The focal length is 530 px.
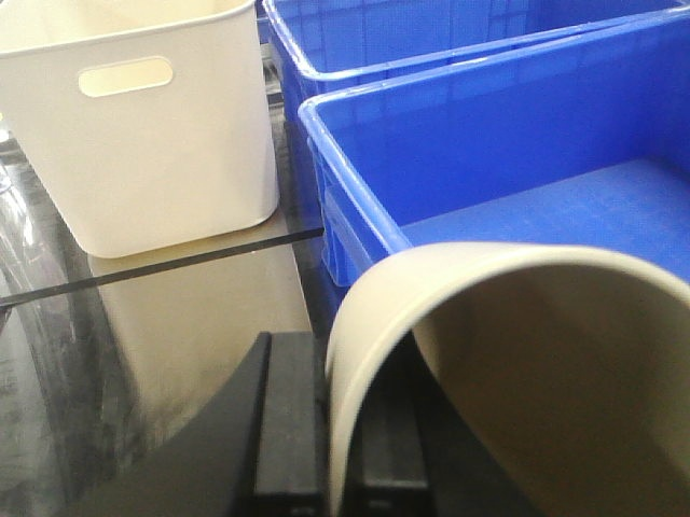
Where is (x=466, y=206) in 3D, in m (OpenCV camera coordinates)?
(0.138, -0.028, 0.563)

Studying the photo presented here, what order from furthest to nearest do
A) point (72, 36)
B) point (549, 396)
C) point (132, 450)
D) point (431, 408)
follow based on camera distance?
point (72, 36) > point (132, 450) > point (549, 396) > point (431, 408)

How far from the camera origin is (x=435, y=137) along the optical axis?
0.499m

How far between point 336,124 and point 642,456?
37.6 cm

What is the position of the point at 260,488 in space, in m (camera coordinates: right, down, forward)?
(-0.010, 0.034, 0.071)

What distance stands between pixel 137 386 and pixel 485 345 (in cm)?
35.5

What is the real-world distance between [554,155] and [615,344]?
19.05 inches

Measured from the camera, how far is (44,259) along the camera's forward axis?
0.589m

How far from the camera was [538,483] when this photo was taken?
13.8 centimetres

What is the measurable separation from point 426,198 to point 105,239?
0.335m

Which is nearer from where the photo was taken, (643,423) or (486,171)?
(643,423)

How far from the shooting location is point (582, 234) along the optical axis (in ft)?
1.703

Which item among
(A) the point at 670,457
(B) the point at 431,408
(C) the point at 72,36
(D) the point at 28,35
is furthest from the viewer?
(C) the point at 72,36

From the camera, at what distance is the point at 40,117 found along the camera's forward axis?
1.509 feet

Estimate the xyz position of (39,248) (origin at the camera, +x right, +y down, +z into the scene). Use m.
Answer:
(-0.336, 0.018, 0.604)

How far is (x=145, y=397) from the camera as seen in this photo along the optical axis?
430mm

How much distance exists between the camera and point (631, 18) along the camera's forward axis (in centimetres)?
53.5

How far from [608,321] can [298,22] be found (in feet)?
2.333

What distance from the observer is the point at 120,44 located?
0.435 metres

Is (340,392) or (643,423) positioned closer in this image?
(340,392)

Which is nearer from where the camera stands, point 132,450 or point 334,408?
point 334,408

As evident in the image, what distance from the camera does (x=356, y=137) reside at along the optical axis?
0.472 metres

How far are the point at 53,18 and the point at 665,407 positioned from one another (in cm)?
78.6
